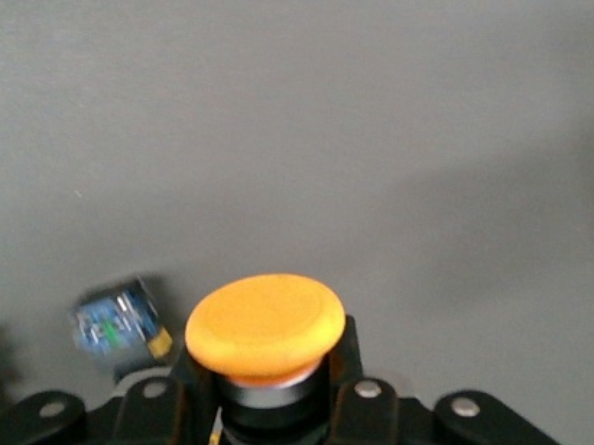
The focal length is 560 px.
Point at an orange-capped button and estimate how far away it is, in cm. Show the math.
Position in the image: (265, 328)
Edge pixels: (188, 346), (343, 312)
Apparent size = √((343 − 188)² + (346 − 312)²) = 159 px
Physical size ≈ 3.9 cm
Distance from the camera = focal length × physical size ÷ apparent size = 560 × 3.9 ÷ 159 = 13.7 cm
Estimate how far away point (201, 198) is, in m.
0.307
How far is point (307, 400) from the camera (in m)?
0.130
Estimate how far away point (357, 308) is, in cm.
32.5
